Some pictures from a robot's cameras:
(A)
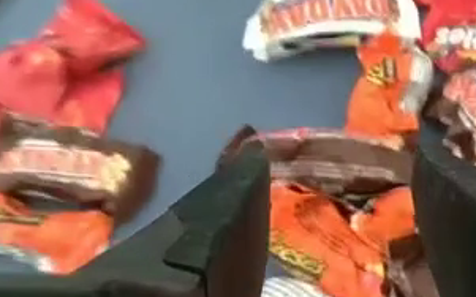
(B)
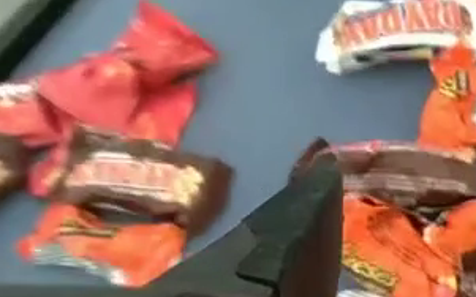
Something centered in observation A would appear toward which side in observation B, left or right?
right
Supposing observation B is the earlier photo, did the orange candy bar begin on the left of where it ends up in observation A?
no
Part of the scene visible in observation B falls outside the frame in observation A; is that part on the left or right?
left
